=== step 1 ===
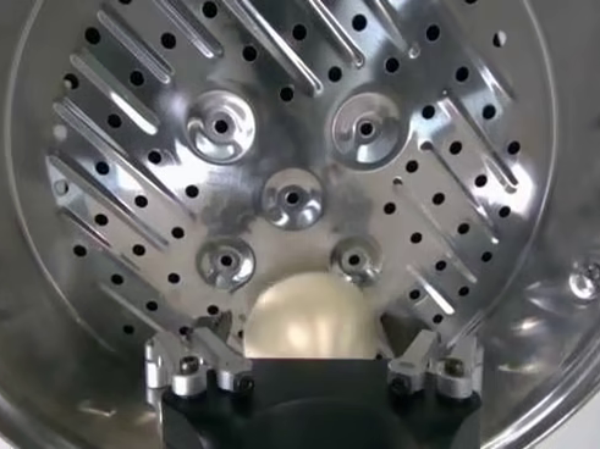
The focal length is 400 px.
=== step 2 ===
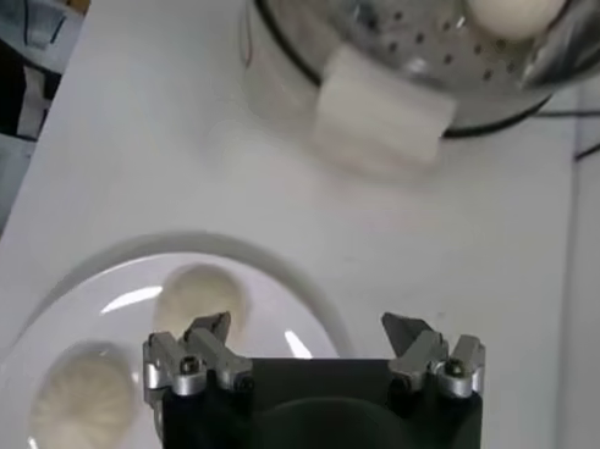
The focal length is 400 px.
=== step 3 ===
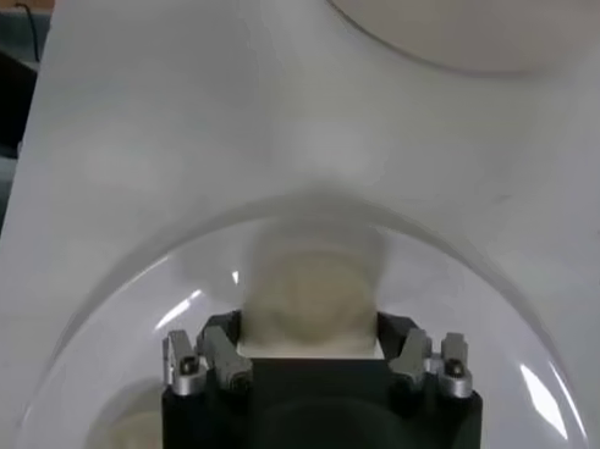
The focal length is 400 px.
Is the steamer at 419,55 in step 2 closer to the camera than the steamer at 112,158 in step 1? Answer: Nope.
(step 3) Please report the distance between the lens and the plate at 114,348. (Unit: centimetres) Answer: Roughly 22.5cm.
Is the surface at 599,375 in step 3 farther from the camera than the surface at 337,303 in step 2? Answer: Nope.
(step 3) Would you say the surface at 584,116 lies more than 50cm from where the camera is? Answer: Nope.
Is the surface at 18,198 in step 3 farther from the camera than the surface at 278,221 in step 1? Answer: Yep.
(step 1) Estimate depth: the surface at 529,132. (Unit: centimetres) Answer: Roughly 20.9cm.
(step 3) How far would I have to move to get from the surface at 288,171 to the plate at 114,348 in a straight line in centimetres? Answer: Roughly 15.3cm.
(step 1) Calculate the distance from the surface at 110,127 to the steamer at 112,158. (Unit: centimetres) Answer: Roughly 1.6cm.
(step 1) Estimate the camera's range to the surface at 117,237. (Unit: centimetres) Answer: Roughly 21.3cm.
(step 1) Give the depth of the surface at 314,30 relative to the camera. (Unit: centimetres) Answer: Roughly 18.5cm.
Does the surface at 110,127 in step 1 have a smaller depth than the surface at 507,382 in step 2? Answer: Yep.
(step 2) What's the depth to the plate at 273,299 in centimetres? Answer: Roughly 38.8cm.
